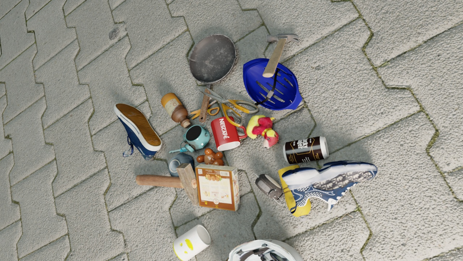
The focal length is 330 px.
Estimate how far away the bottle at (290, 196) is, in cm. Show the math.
Edge pixels: (287, 166), (302, 215)
True size across the view ≈ 15.9 cm
Apparent size = √((302 - 287)² + (215 - 166)²) = 51 px
Depth = focal length · true size / apparent size = 330 · 15.9 / 51 = 102.9 cm
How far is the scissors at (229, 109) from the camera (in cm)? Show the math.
Edge pixels: (201, 91), (258, 111)
True size across the view ≈ 21.6 cm
Apparent size = √((258 - 201)² + (111 - 91)²) = 60 px
Depth = focal length · true size / apparent size = 330 · 21.6 / 60 = 118.8 cm
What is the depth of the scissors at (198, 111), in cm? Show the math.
Edge pixels: (192, 119), (216, 107)
True size across the view ≈ 10.4 cm
Apparent size = √((216 - 192)² + (119 - 107)²) = 27 px
Depth = focal length · true size / apparent size = 330 · 10.4 / 27 = 127.1 cm
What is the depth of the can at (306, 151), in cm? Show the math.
Edge pixels: (283, 154), (328, 147)
True size across the view ≈ 14.0 cm
Apparent size = √((328 - 283)² + (154 - 147)²) = 46 px
Depth = focal length · true size / apparent size = 330 · 14.0 / 46 = 100.4 cm
